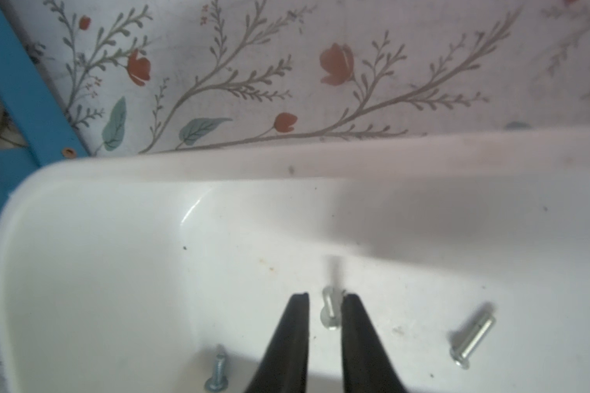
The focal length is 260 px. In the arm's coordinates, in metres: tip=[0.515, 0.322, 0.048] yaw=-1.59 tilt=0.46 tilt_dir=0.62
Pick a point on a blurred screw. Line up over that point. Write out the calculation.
Blurred screw: at (329, 312)
Spot straight below the gripper: (340, 277)
Offset right in the image ≈ -0.005 m
Offset up in the image ≈ -0.018 m
Image right, in the arm's axes = (cos(yaw), sin(yaw)) = (cos(-1.59), sin(-1.59)) = (-0.019, -1.000)
Image up, in the arm's axes = (-sin(yaw), cos(yaw)) = (1.000, -0.019)
Move = offset right × image right + offset up × image up = -0.005 × (-0.019, -1.000) + (-0.018) × (1.000, -0.019) = (-0.018, 0.005) m
Goal = tip + move = (0.515, 0.322) + (-0.018, 0.005) = (0.497, 0.327) m
Length of the move = √((-0.018)² + 0.005²) = 0.019 m
Already lined up (within 0.02 m)? 0.019 < 0.02, so yes
